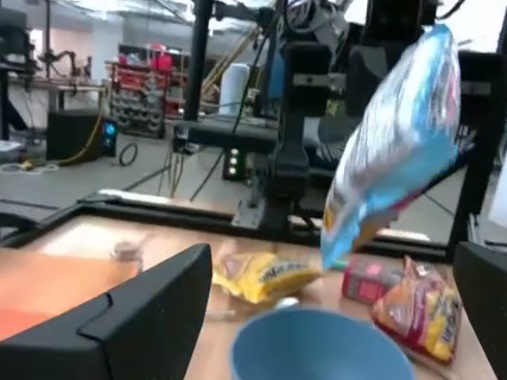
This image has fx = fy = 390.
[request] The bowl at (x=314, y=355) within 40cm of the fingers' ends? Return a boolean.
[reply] true
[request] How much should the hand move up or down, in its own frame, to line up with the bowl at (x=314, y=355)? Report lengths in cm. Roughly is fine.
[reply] For the arm to point straight at the bowl at (x=314, y=355), its up/down shift in the tool frame is 22cm down.
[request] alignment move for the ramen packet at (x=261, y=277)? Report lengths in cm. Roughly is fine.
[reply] Lining up the fingers on the ramen packet at (x=261, y=277) means moving them 6cm left and 22cm down.
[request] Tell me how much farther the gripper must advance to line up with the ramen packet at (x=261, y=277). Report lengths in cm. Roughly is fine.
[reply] The axial distance from the jaws to the ramen packet at (x=261, y=277) is 34cm.
